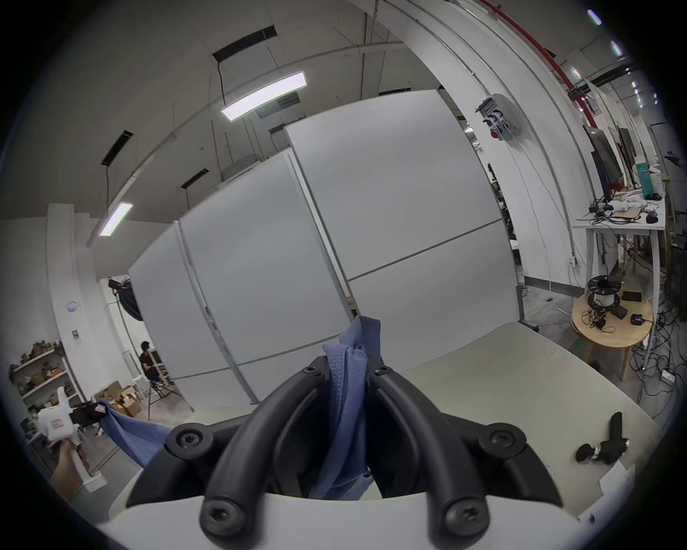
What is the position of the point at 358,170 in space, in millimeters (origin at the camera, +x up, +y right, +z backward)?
(629, 93, -1122)

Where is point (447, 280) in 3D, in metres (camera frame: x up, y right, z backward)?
(-0.033, 0.656, -1.178)

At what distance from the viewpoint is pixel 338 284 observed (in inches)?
48.05

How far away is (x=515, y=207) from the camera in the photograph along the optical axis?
145.7cm

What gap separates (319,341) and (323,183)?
98.6 cm

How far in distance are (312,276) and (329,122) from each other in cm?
101.9

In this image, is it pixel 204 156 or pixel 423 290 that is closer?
pixel 423 290

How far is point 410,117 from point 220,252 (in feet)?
5.238

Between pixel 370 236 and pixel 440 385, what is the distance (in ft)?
2.801

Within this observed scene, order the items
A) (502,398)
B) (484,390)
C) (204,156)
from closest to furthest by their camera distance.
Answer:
(502,398), (484,390), (204,156)

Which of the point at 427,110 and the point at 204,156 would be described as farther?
the point at 204,156

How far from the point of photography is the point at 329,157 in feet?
3.666

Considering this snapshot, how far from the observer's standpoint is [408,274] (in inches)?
46.54

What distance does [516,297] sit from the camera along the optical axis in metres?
1.176

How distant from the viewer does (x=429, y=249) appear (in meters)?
1.162

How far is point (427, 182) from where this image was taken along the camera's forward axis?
1114mm

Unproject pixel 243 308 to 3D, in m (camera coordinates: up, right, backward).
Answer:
(-0.225, -0.680, -1.266)

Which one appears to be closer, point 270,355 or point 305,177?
point 305,177

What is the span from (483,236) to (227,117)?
130.46 inches

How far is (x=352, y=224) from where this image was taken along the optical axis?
1.161 metres

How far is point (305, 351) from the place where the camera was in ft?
4.205

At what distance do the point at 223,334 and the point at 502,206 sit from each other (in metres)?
3.604

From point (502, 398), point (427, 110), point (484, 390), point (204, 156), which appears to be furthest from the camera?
point (204, 156)
